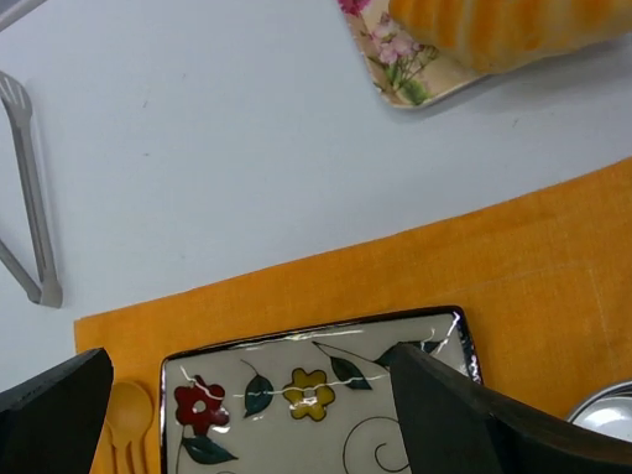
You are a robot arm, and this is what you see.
From the croissant at pixel x=494, y=31, the jaws are off to the left as seen in the photo.
As viewed by the camera, the gripper fingers sit, relative to the floral tray at pixel x=411, y=73, on the left.
